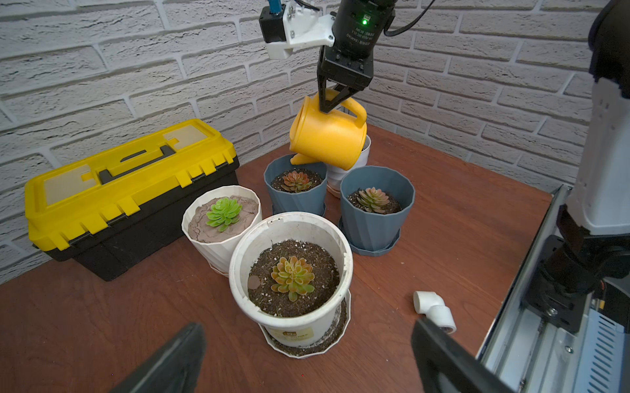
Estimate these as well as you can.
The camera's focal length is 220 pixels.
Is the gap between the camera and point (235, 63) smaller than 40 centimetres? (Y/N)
N

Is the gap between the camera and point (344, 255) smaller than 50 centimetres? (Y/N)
Y

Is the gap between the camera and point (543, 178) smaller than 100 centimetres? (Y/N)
Y

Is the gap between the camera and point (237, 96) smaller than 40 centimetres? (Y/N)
N

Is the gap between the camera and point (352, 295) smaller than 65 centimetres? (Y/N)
Y

